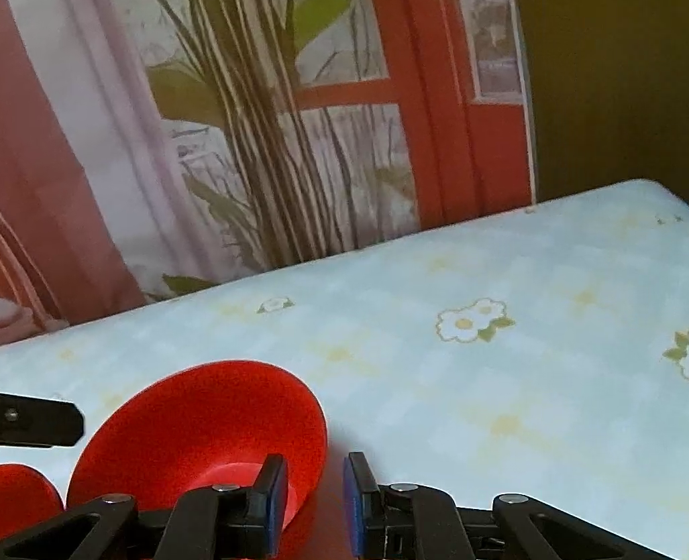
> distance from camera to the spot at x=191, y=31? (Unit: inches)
13.9 inches.
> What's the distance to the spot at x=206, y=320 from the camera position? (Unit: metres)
0.358 metres.
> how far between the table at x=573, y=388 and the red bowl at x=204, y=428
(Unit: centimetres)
18.1 centimetres.
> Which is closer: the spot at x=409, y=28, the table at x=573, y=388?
The table at x=573, y=388.
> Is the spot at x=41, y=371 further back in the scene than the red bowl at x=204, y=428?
Yes.
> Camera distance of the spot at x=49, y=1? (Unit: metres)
0.322 metres.
